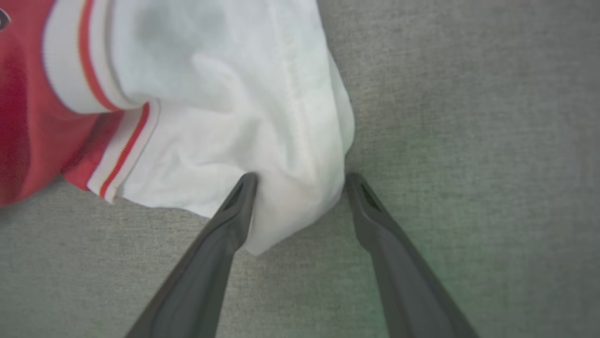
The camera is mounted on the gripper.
measured depth of point x=288, y=52 (meters): 0.086
point x=47, y=219 z distance from camera (meters): 0.121
3D distance between point x=288, y=52 and point x=137, y=301 (meters): 0.141
point x=137, y=301 distance from lens (meters): 0.114
nearer item, point x=367, y=71 vs point x=112, y=251: point x=367, y=71
